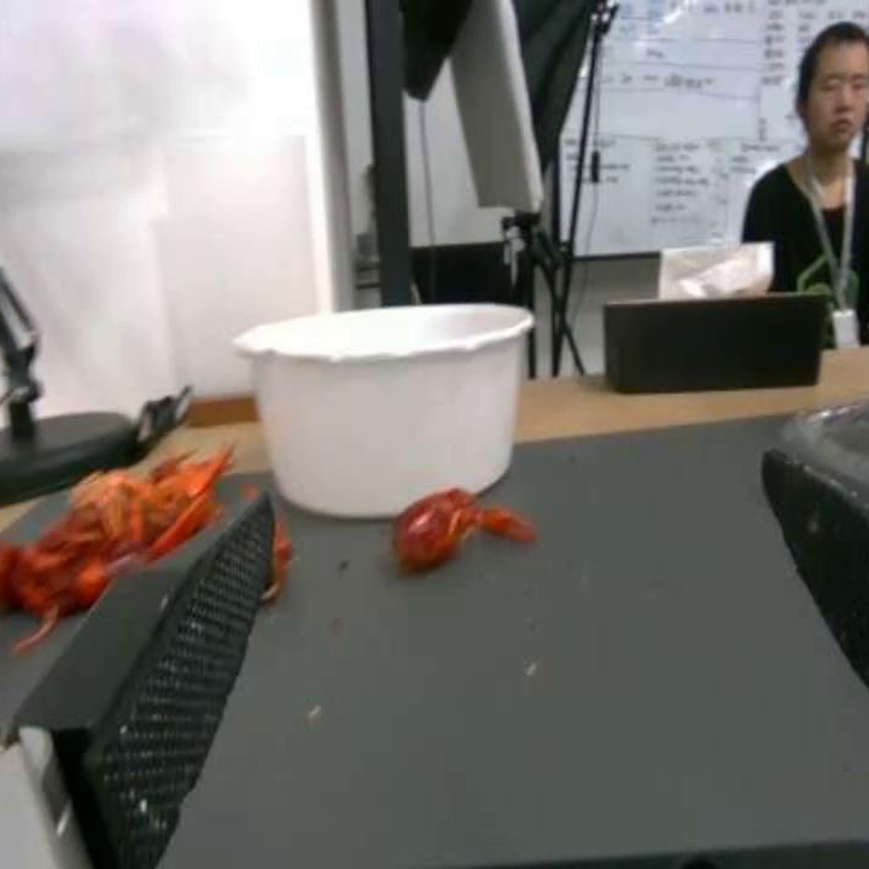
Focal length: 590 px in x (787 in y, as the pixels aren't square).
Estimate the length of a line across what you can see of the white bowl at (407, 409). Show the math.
True size ≈ 17.9 cm
Opposite edges: (263, 426), (517, 397)
Apparent size = √((517 − 263)² + (426 − 397)²) = 256 px
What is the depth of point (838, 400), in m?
0.588
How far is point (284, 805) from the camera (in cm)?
20.1
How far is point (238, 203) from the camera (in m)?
0.614
